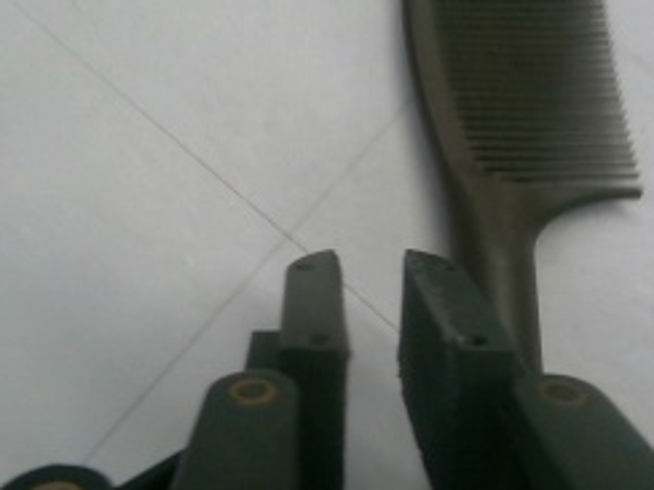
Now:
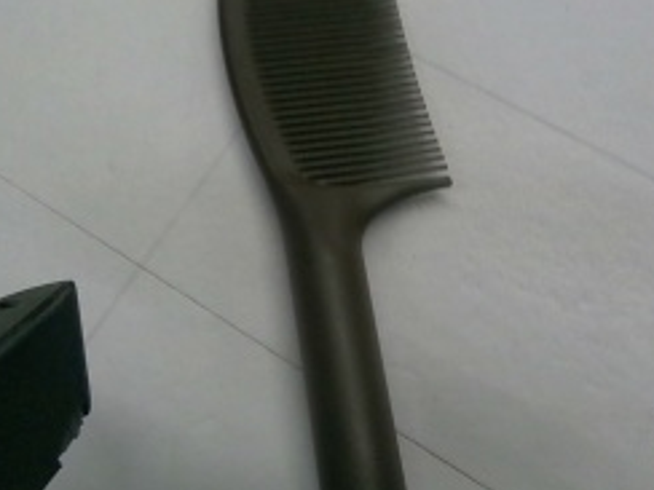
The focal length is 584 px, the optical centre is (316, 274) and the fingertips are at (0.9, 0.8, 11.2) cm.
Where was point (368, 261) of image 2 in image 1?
[538, 267]
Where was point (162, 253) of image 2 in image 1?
[311, 224]
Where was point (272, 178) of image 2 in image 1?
[443, 163]
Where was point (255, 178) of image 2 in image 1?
[422, 160]
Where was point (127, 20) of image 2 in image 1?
out of view
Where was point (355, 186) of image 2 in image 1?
[533, 183]
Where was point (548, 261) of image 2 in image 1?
out of view
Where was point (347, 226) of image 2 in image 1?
[520, 226]
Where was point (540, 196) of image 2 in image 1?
out of view
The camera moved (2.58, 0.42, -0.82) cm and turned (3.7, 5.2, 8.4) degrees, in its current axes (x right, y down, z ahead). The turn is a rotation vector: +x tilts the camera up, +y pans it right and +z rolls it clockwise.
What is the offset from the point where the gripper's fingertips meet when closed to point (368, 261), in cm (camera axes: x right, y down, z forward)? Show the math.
Match in image 1: (538, 267)
Lens distortion: small
Corrected for the turn = (538, 267) rotated by (-3.7, -5.2, -8.4) degrees = (479, 277)
Parallax in x = 479 - 368 = 111 px
Pixels from centre = 479 - 316 = 163 px
Depth = (focal length · move right - pixels from centre · move ahead) / parallax = (584 · 2.58 - 163 · (-0.82)) / 111 = (1506.72 - (-133.66)) / 111 = 1640.38 / 111 = 14.8 cm
Right of the camera = (x - centre x) · depth / focal length = (368 - 316) · 14.8 / 584 = 1.3 cm
Down from the camera = (y - centre y) · depth / focal length = (261 - 274) · 14.8 / 584 = -0.3 cm
From the fingertips = (right, down, depth) - fingertips = (1.3, -0.3, 14.8) - (0.9, 0.8, 11.2) = (0.4, -1.1, 3.6) cm
Between the fingers? no
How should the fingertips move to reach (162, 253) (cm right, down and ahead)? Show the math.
Match in image 1: (311, 224)
Lens distortion: small
Corrected for the turn = (311, 224) rotated by (-3.7, -5.2, -8.4) degrees = (254, 267)
Parallax in x = 254 - 162 = 92 px
Pixels from centre = 254 - 316 = -62 px
Depth = (focal length · move right - pixels from centre · move ahead) / parallax = (584 · 2.58 - (-62) · (-0.82)) / 92 = (1506.72 - 50.84) / 92 = 1455.88 / 92 = 15.8 cm
Right of the camera = (x - centre x) · depth / focal length = (162 - 316) · 15.8 / 584 = -4.2 cm
Down from the camera = (y - centre y) · depth / focal length = (253 - 274) · 15.8 / 584 = -0.6 cm
From the fingertips = (right, down, depth) - fingertips = (-4.2, -0.6, 15.8) - (0.9, 0.8, 11.2) = (-5.1, -1.4, 4.6) cm
Between the fingers? no
